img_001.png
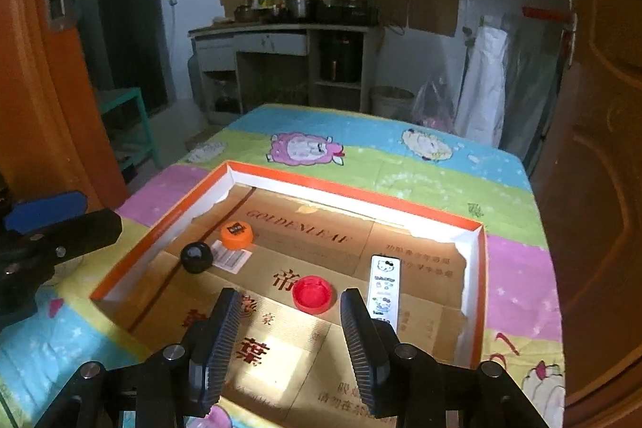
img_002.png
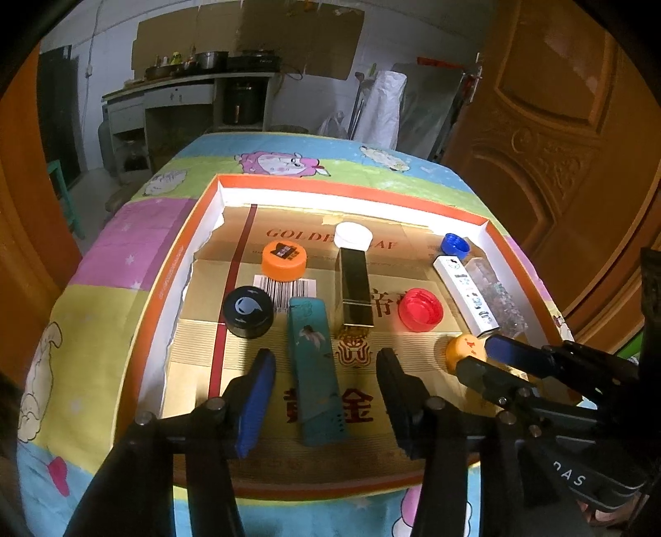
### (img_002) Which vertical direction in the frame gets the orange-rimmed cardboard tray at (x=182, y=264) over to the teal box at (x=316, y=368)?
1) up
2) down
2

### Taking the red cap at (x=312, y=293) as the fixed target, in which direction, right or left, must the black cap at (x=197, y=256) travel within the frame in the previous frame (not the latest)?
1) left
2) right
2

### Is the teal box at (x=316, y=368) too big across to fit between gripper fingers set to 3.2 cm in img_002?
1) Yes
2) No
2

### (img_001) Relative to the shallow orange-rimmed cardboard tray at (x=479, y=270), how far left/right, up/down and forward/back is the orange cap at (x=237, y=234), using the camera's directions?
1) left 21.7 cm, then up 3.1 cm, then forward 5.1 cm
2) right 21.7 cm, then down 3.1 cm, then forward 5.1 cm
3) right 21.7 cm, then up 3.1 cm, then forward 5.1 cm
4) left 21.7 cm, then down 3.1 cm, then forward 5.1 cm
1

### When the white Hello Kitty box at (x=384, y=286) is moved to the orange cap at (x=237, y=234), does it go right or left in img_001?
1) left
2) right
1

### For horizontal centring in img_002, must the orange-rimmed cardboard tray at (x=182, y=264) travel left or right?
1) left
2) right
2

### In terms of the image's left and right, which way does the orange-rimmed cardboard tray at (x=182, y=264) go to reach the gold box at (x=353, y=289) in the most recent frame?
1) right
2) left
1

